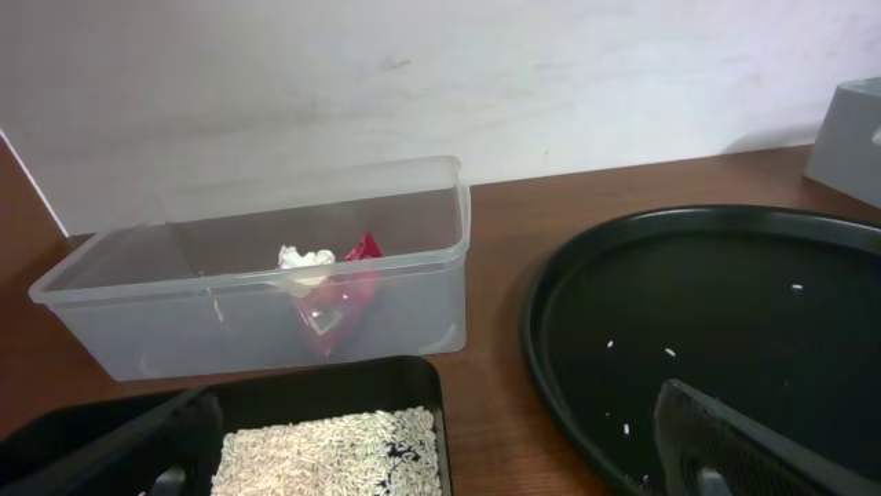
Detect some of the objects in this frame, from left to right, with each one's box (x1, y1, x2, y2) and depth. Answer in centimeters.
clear plastic container: [29, 157, 469, 380], 28.9 cm
crumpled white tissue: [278, 245, 336, 287], 40.9 cm
red plastic packet: [296, 231, 383, 357], 31.1 cm
black round tray: [520, 205, 881, 495], 33.3 cm
gray box: [805, 77, 881, 208], 47.8 cm

